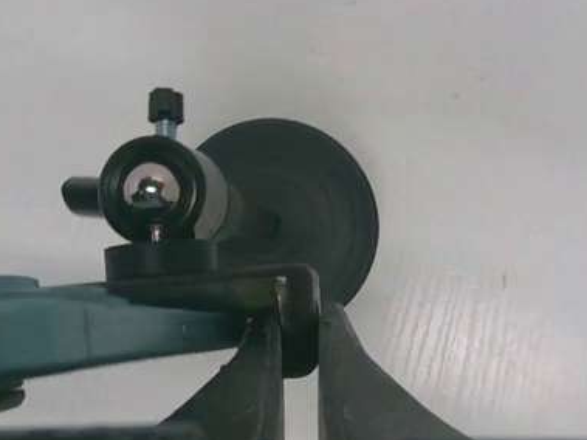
Q1. What's the spacing between the jaw tips and the small knob seen at [166, 106], in inches? No need to be exact. Number only.
A1. 3

